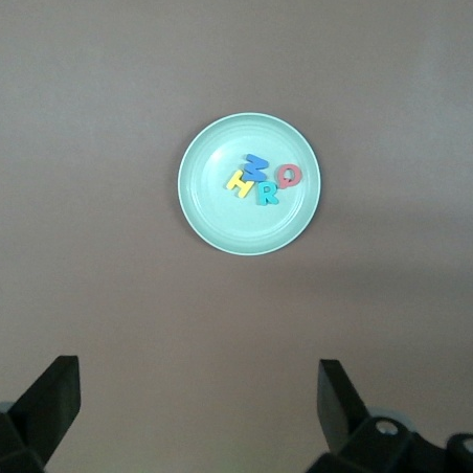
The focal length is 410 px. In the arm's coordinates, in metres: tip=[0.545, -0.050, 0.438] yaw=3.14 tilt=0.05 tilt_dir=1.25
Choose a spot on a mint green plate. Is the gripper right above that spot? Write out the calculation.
Mint green plate: pixel (239, 226)
Spot straight below the gripper: (223, 227)
Offset right in the image: about 0.024 m
Offset up in the image: about 0.001 m
Image right, in the arm's axes = (cos(yaw), sin(yaw)) = (cos(3.14), sin(3.14)) = (-1.000, 0.002)
Image up, in the arm's axes = (-sin(yaw), cos(yaw)) = (-0.002, -1.000)
Move = offset right * image right + offset up * image up = 0.024 * (-1.000, 0.002) + 0.001 * (-0.002, -1.000) = (-0.024, -0.001) m
Target = tip + move = (0.545, -0.050) + (-0.024, -0.001) = (0.521, -0.051) m
Distance to move = sqrt((-0.024)^2 + (-0.001)^2) = 0.024 m
Lined up (within 0.02 m)? 0.024 >= 0.02, so no
